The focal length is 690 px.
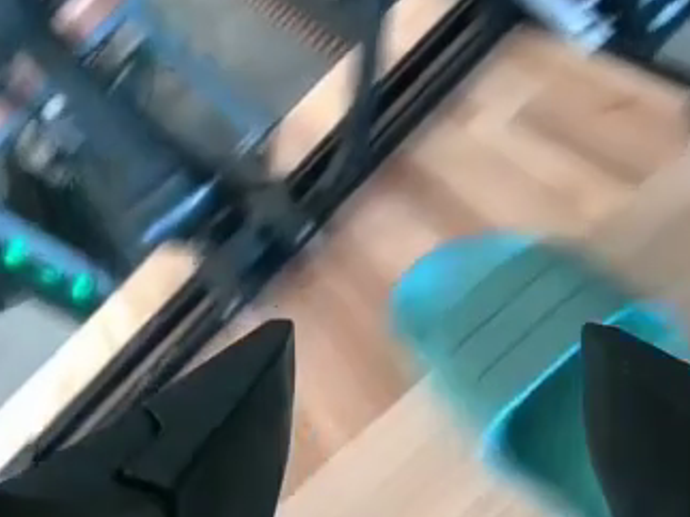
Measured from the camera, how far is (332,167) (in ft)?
2.32

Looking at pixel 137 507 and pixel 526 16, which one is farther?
pixel 526 16

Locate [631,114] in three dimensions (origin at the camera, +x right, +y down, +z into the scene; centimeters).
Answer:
(24.5, -12.3, 57.4)

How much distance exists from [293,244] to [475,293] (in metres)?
0.39

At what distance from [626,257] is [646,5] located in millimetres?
506

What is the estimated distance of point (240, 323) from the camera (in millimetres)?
712

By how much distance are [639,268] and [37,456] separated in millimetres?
660

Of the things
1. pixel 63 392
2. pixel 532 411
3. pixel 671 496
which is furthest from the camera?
pixel 63 392

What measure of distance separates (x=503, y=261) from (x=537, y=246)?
0.02 m

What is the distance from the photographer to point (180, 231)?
0.65m

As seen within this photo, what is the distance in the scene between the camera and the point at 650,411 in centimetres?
8.2

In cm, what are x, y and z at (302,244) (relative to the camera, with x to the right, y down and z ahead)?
(-4.2, -1.5, 70.6)

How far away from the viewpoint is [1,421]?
84.6cm

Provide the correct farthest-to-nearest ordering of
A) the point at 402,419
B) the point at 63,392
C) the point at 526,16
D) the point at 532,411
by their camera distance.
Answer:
the point at 63,392 → the point at 526,16 → the point at 402,419 → the point at 532,411

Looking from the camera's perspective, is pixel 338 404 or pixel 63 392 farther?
pixel 63 392

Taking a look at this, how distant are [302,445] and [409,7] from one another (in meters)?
0.49

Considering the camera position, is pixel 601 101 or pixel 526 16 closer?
pixel 601 101

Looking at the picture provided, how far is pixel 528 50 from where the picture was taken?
676mm

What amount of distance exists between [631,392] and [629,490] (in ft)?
0.04

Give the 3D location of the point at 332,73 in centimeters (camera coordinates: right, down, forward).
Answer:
(-1.4, -21.7, 81.0)

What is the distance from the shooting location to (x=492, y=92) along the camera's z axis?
0.67 metres

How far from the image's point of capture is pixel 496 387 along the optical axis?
0.29 metres

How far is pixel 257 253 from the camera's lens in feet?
2.28
